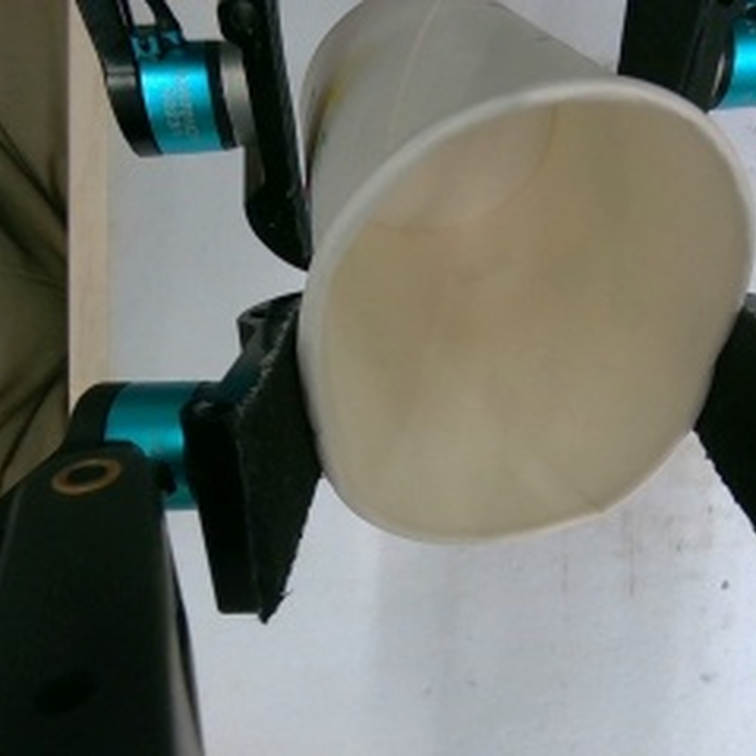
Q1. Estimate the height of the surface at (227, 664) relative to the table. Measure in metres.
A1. Approximately 0.000 metres

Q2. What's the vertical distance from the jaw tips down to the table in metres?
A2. Approximately 0.107 metres

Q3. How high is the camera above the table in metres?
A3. Approximately 0.217 metres

